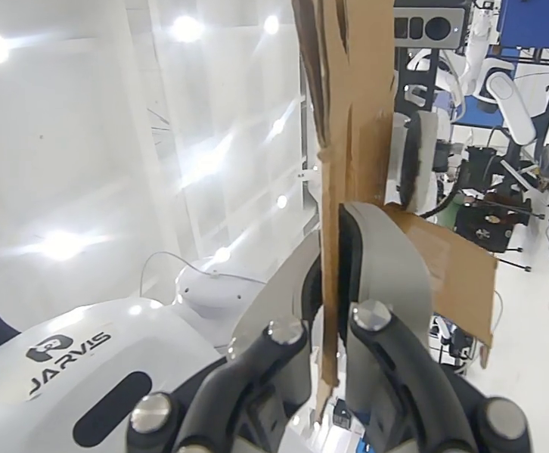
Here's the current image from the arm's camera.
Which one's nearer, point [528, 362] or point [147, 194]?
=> point [528, 362]
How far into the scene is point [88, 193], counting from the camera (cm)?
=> 420
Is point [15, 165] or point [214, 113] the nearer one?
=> point [15, 165]
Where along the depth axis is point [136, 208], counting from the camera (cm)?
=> 467
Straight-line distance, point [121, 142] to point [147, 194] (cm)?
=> 71
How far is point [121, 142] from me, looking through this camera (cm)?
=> 440
